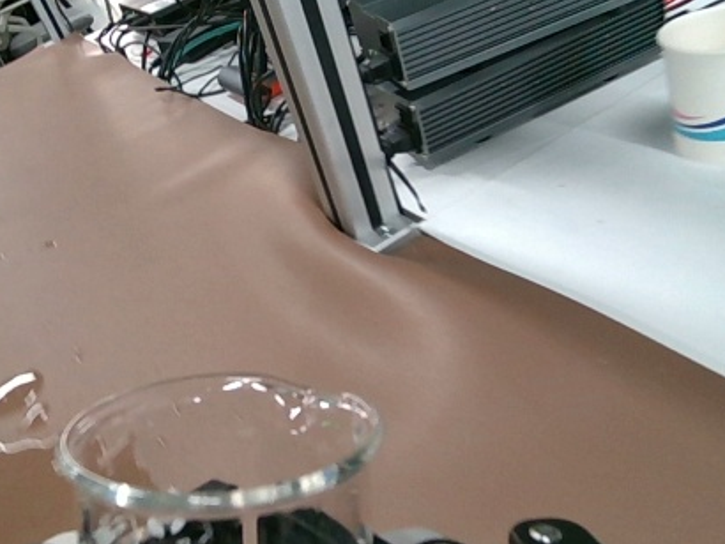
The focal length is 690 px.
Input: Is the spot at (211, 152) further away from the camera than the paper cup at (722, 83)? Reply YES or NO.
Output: YES
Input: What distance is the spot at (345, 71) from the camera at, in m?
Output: Depth: 0.417 m.
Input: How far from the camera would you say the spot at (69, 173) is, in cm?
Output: Estimated at 75.0 cm.
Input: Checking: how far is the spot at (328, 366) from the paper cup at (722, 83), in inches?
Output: 11.6 in
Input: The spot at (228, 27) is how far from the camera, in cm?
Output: It's roughly 99.0 cm from the lens.
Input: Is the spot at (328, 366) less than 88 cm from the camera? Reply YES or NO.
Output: YES
